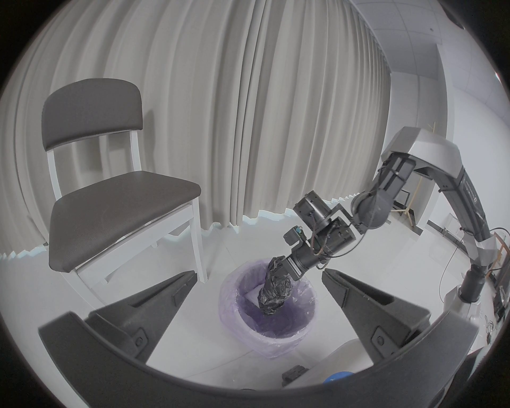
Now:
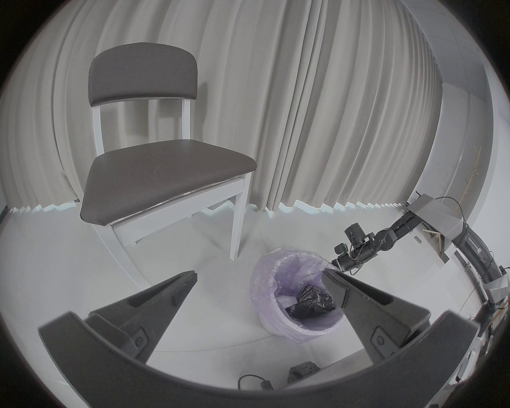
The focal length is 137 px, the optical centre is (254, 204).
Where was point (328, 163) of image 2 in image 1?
[284, 169]
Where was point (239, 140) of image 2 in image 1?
[191, 162]
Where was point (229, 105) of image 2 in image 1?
[176, 130]
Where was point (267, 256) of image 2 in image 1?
[229, 274]
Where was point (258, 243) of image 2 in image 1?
[226, 260]
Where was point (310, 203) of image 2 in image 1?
[273, 210]
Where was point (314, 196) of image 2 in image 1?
[277, 203]
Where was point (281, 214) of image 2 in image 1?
[247, 227]
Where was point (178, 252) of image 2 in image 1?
[149, 284]
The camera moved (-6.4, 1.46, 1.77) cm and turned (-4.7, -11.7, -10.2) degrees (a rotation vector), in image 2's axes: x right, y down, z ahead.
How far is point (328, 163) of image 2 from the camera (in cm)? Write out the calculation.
Same point in image 1: (284, 169)
Lens distortion: too large to triangulate
Depth by eye ≈ 85.5 cm
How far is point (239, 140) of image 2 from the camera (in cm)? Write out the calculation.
Same point in image 1: (191, 162)
Lens distortion: too large to triangulate
Depth by eye ≈ 65.6 cm
